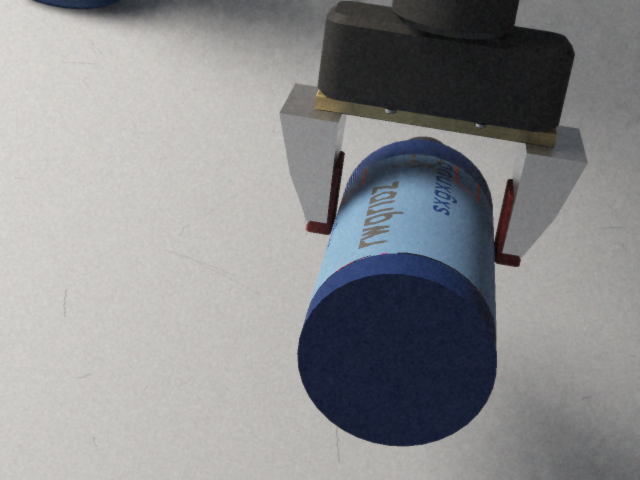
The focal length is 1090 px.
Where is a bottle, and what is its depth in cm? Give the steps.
Location: (405, 299)
Opposite edges: (313, 291), (494, 291)
Size in pixels = 494 - 313 = 181 px
True size: about 6.3 cm
Depth = focal length * true size / size in pixels = 1090 * 6.3 / 181 = 37.9 cm
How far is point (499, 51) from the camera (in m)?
0.39
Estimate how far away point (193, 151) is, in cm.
63.5
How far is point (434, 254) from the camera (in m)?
0.36
